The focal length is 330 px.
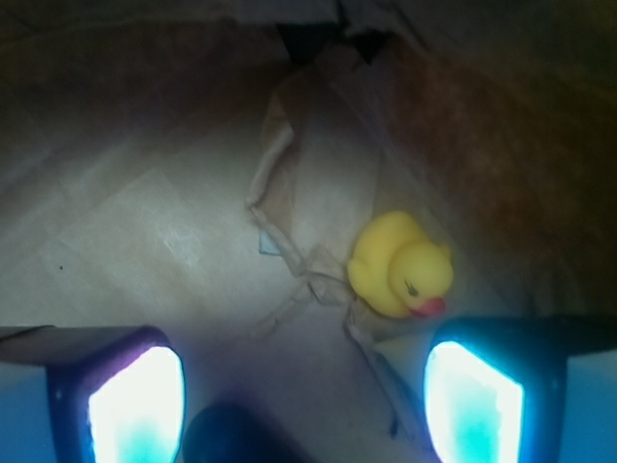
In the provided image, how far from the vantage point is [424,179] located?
0.12 metres

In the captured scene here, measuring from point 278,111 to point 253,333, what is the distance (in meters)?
0.07

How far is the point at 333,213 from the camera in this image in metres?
0.12

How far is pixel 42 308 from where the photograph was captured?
0.10 m

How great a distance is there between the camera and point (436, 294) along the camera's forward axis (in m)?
0.10

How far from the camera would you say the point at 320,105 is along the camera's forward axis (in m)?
0.12

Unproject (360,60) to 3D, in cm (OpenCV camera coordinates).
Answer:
(1.9, -6.1, 11.6)

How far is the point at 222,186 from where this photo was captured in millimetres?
114

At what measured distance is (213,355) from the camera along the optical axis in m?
0.11

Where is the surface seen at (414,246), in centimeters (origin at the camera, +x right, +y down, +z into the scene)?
(3.2, 0.5, 10.0)

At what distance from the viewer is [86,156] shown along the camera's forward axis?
0.342ft

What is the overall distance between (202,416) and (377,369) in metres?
0.06

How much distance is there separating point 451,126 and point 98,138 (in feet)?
0.39

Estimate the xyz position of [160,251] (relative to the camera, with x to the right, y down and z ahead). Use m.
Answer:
(-0.050, 0.007, 0.109)

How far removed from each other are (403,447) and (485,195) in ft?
0.31

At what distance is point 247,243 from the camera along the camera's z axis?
114mm
